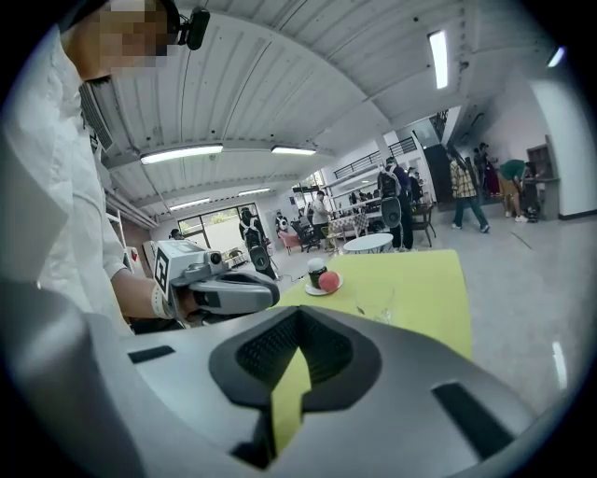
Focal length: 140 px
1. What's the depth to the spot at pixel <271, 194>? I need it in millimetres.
roughly 4922 millimetres
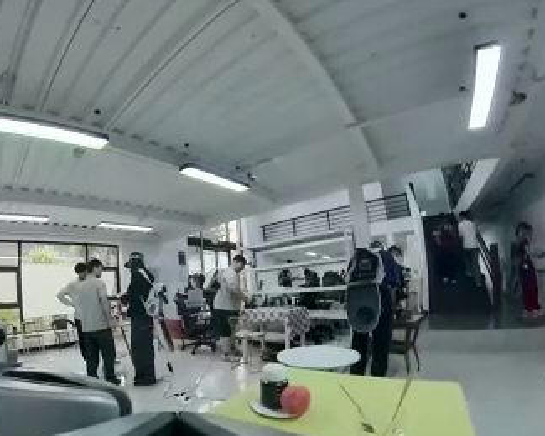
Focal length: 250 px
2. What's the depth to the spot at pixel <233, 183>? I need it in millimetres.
roughly 3092 millimetres
